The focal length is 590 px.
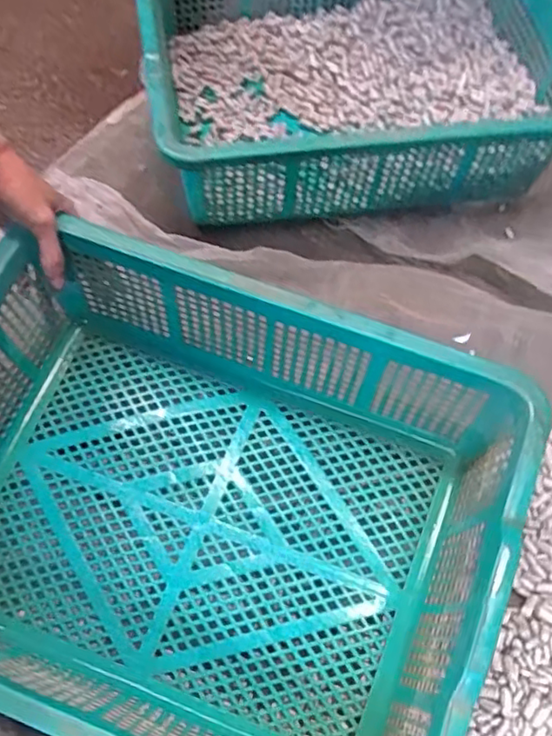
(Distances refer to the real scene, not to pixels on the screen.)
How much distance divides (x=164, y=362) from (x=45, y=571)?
234 mm

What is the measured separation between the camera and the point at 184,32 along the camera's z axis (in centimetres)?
88.7

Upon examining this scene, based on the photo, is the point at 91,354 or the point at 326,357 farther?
the point at 91,354

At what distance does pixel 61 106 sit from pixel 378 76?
524 millimetres

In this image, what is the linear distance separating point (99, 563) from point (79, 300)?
0.262 metres

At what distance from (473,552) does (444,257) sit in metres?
0.384

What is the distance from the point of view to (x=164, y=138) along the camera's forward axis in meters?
0.649

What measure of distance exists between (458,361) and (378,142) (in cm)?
27.9

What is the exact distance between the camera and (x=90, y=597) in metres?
0.501

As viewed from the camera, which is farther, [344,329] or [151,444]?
[151,444]

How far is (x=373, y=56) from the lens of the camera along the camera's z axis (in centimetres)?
88.7

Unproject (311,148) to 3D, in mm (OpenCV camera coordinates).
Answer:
(35, -212, 652)

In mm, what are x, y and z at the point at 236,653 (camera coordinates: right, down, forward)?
(-34, 250, 478)

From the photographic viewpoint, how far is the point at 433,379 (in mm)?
512

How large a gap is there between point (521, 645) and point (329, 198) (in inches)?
20.44

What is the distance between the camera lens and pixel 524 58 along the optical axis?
823mm

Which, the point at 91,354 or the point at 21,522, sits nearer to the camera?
the point at 21,522

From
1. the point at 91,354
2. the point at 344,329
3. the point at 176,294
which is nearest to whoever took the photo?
the point at 344,329

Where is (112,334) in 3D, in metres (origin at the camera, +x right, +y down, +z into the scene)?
(-0.169, -0.029, 0.625)

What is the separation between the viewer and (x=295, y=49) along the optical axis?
88.1 centimetres

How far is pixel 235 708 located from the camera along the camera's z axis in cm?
46.3

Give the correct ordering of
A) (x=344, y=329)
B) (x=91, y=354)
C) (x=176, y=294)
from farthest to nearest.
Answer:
(x=91, y=354), (x=176, y=294), (x=344, y=329)

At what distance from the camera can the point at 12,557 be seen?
20.33 inches
